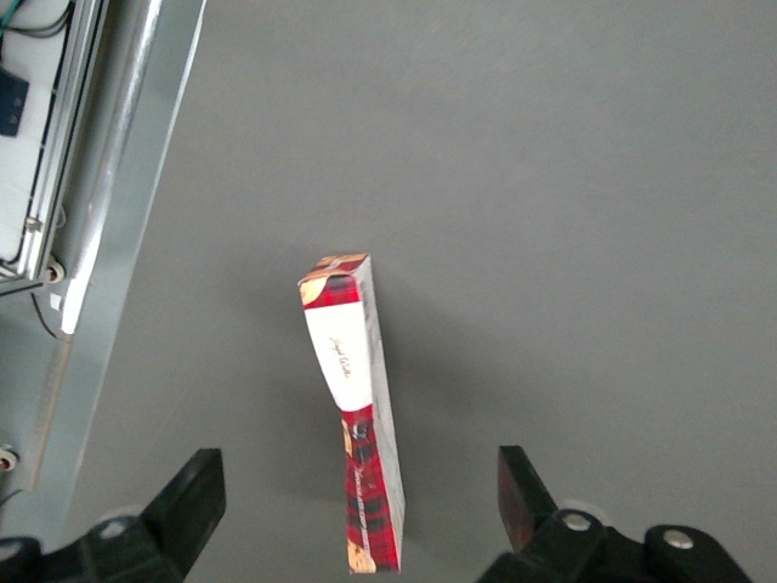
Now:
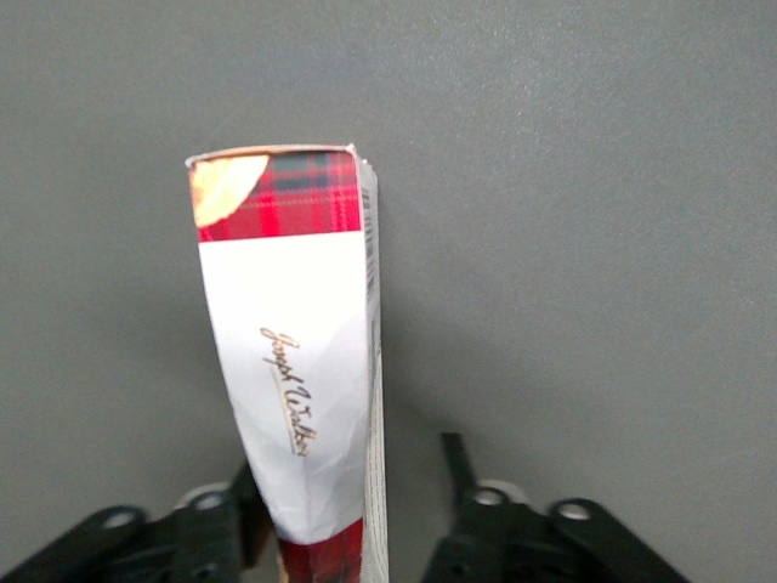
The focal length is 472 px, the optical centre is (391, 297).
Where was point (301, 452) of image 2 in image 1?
[346, 378]
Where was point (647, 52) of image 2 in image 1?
[494, 186]
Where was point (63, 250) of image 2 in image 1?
[223, 301]
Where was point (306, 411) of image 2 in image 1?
[347, 365]
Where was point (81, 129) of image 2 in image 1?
[228, 243]
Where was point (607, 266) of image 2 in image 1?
[489, 287]
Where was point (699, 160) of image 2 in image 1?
[527, 233]
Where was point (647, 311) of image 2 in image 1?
[512, 308]
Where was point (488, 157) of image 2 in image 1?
[424, 240]
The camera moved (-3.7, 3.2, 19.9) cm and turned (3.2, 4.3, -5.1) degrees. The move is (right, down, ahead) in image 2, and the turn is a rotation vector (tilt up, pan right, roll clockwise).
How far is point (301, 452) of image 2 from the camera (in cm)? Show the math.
Match in image 1: (346, 378)
Lens distortion: small
Corrected for the turn = (346, 378) rotated by (-3.2, -4.3, 5.1) degrees = (301, 400)
Shift in y = 400 − 452 = -52 px
Pixels from centre = 400 − 297 = 103 px
Depth = (focal length × move down − pixels from centre × move ahead) / shift = (472 × 3.2 − 103 × 19.9) / (-52) = (1510.4 − 2049.7) / (-52) = -539.3 / (-52) = 10.4 cm
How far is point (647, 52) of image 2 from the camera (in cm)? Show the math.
Match in image 1: (494, 186)
Lens distortion: small
Corrected for the turn = (494, 186) rotated by (-3.2, -4.3, 5.1) degrees = (465, 223)
Shift in x = 465 − 647 = -182 px
Pixels from centre = 465 − 391 = 74 px
Depth = (focal length × move right − pixels from centre × move ahead) / shift = (472 × (-3.7) − 74 × 19.9) / (-182) = (-1746.4 − 1472.6) / (-182) = -3219 / (-182) = 17.7 cm
